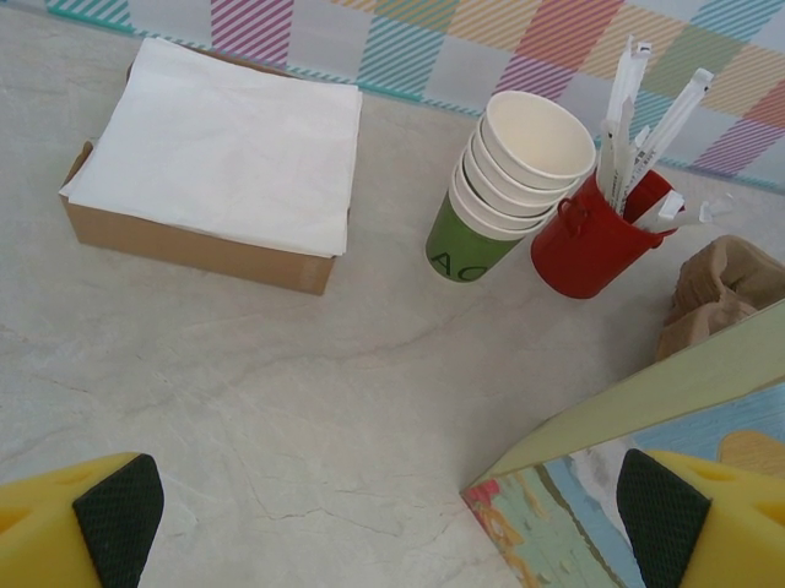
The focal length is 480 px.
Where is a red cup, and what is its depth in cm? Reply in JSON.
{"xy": [586, 244], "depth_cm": 45.1}
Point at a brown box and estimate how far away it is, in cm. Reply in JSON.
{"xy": [99, 227], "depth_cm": 36.7}
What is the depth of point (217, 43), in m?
0.57
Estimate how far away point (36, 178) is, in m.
0.41
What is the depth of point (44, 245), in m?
0.38
